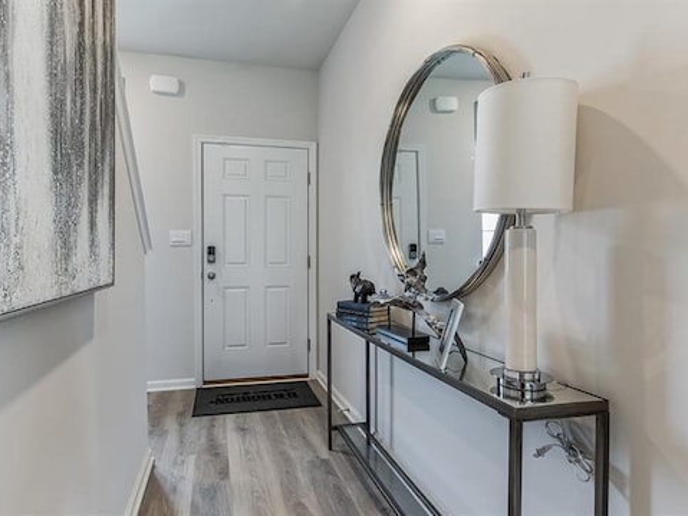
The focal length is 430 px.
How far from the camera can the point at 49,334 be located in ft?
2.92

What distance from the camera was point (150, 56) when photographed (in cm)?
330

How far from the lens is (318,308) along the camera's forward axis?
3.73 meters

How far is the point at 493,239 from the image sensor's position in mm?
1447

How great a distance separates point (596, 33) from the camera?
1123 millimetres

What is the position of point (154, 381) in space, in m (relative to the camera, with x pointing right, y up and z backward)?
(-1.55, -1.01, -3.37)

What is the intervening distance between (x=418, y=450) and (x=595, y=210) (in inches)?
53.5

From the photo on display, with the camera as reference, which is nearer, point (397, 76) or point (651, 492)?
point (651, 492)

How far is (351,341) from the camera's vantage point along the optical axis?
9.56 ft

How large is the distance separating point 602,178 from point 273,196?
2.85m

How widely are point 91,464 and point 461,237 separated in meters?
1.43

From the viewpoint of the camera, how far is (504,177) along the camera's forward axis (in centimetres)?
106

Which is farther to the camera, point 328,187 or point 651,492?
point 328,187

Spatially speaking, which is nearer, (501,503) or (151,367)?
(501,503)

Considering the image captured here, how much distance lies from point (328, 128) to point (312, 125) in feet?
1.09

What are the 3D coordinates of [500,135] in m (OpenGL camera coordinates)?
(0.37, 0.29, -1.07)

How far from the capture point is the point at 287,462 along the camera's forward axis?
2.29m

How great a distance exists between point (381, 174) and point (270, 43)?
5.43 feet

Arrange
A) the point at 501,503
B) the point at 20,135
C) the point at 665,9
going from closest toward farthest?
the point at 20,135, the point at 665,9, the point at 501,503

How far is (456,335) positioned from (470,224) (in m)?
0.40

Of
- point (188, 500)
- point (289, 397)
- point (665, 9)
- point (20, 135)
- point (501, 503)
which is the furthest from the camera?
point (289, 397)

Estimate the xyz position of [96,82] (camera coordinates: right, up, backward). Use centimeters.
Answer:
(-62, 44, -103)

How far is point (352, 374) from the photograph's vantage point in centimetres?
288
